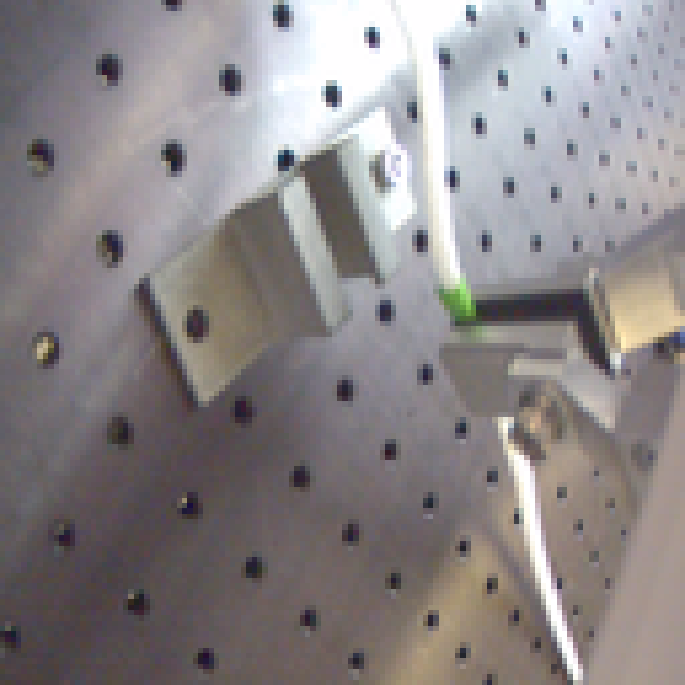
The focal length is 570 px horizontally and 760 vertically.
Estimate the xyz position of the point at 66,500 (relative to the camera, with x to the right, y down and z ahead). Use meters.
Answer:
(-0.068, 0.028, 0.124)

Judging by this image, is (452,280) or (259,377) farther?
(259,377)

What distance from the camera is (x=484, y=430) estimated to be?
0.698ft

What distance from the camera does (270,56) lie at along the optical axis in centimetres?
15.4

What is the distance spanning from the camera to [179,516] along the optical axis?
0.465ft

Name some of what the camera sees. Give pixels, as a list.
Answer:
- green band (457,302)

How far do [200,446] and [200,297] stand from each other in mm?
30

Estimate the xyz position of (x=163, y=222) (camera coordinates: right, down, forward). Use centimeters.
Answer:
(-4.7, -2.4, 13.8)

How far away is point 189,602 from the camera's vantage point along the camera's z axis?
14.4 centimetres

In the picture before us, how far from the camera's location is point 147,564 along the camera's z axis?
5.37 inches

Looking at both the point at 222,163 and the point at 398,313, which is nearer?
the point at 222,163

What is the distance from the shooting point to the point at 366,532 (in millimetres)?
179

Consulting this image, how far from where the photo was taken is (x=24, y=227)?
11.6 cm

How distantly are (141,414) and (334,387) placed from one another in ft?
0.195

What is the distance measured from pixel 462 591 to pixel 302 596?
0.074 metres

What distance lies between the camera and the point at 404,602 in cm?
19.0

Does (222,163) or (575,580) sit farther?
(575,580)

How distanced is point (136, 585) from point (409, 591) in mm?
97
